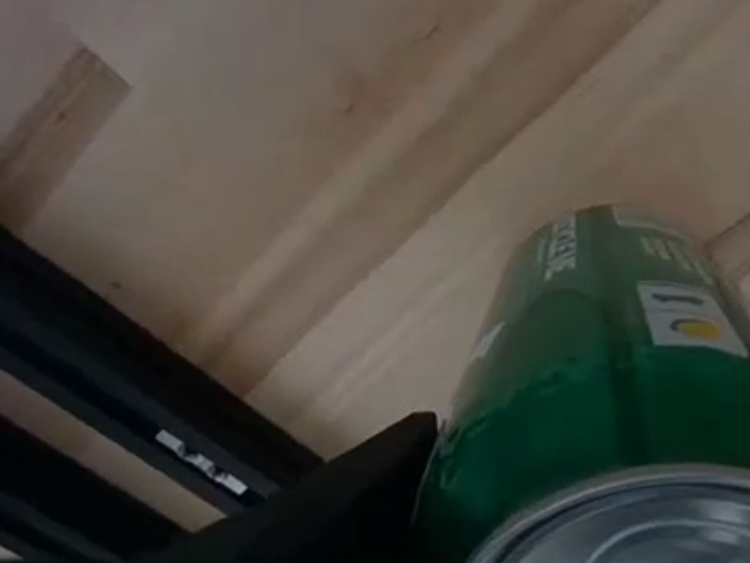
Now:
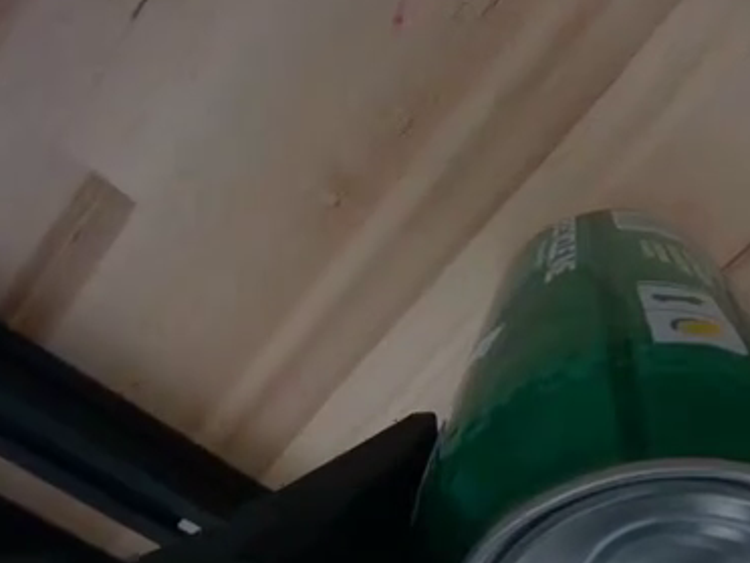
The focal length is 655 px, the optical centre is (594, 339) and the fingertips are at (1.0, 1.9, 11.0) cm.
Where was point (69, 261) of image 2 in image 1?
[52, 143]
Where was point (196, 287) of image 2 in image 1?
[189, 186]
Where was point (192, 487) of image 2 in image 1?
[180, 403]
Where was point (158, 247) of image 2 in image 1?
[151, 138]
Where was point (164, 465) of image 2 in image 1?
[153, 380]
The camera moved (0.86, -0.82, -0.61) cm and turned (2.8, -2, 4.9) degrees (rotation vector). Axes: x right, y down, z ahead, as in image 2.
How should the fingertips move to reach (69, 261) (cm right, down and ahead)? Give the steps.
In image 1: (52, 143)
Lens distortion: small
With the camera's turn undone = (52, 143) rotated by (-2.8, 2, -4.9) degrees = (83, 226)
Parallax in y = 226 - 261 = -35 px
Pixels from centre = 226 - 339 = -113 px
Depth = (focal length · move down - pixels from centre · move ahead) / parallax = (655 · (-0.82) - (-113) · (-0.61)) / (-35) = (-537.1 - 68.93) / (-35) = -606.03 / (-35) = 17.3 cm
Right of the camera ≈ -14.1 cm
Down from the camera ≈ -2.1 cm
From the fingertips = (right, down, depth) - fingertips = (-14.1, -2.1, 17.3) - (1.0, 1.9, 11.0) = (-15.1, -4.0, 6.3) cm
Between the fingers? no
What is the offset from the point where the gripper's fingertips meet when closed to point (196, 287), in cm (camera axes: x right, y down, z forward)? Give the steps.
In image 1: (189, 186)
Lens distortion: small
With the camera's turn undone = (189, 186) rotated by (-2.8, 2, -4.9) degrees = (213, 255)
Parallax in y = 255 - 287 = -32 px
Pixels from centre = 255 - 339 = -84 px
Depth = (focal length · move down - pixels from centre · move ahead) / parallax = (655 · (-0.82) - (-84) · (-0.61)) / (-32) = (-537.1 - 51.24) / (-32) = -588.34 / (-32) = 18.4 cm
Right of the camera = (x - centre x) · depth / focal length = (196 - 594) · 18.4 / 655 = -11.2 cm
Down from the camera = (y - centre y) · depth / focal length = (287 - 339) · 18.4 / 655 = -1.5 cm
From the fingertips = (right, down, depth) - fingertips = (-11.2, -1.5, 18.4) - (1.0, 1.9, 11.0) = (-12.2, -3.4, 7.4) cm
Between the fingers? no
